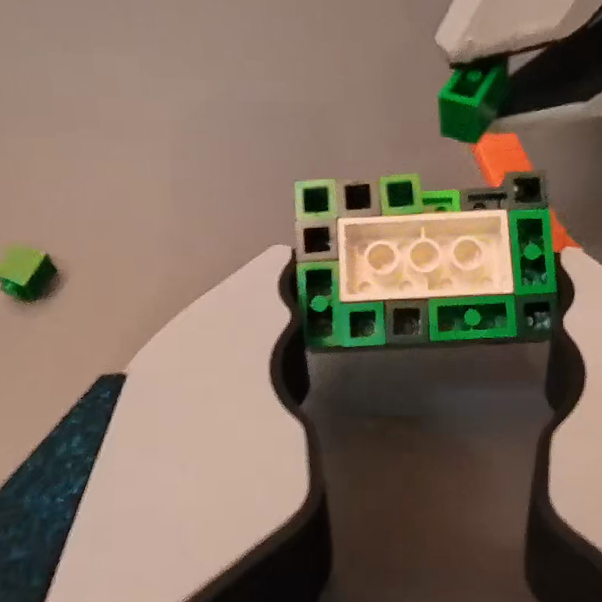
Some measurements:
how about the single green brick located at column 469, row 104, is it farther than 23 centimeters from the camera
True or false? False.
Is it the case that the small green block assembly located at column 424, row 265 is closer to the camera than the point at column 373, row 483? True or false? True.
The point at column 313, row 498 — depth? I'd say 7 centimeters.
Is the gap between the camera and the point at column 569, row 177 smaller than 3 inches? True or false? False.
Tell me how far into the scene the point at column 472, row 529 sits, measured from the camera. Its depth is about 15 centimeters.
